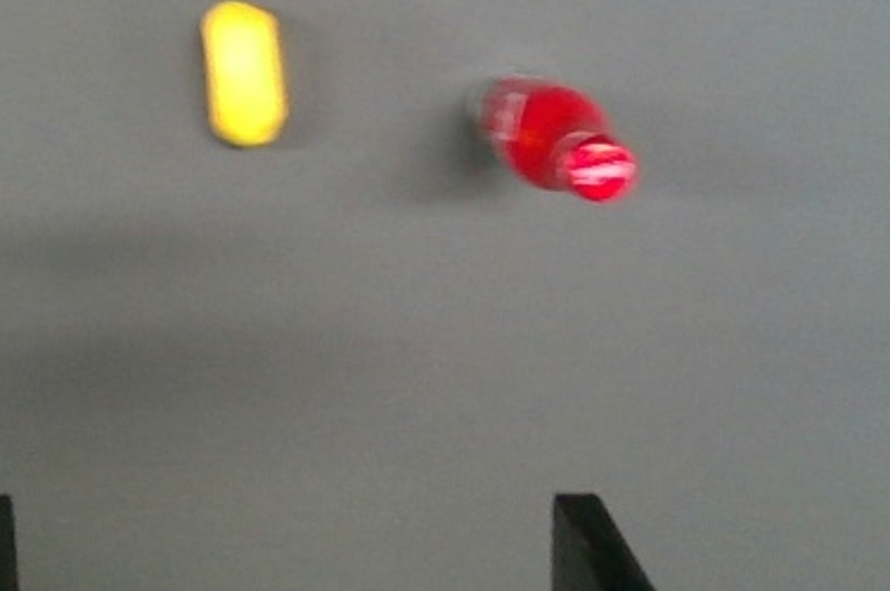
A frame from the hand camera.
Q1. How much distance separates the camera from the red cap? Round it.
A1. 38cm.

Q2. State the gripper-frame displacement from the fingertips to the bottle. Round it.
A2. Right by 11cm, up by 5cm, forward by 27cm.

Q3. What's the sideways correction so the jaws line up with the red cap? Round it.
A3. Right by 12cm.

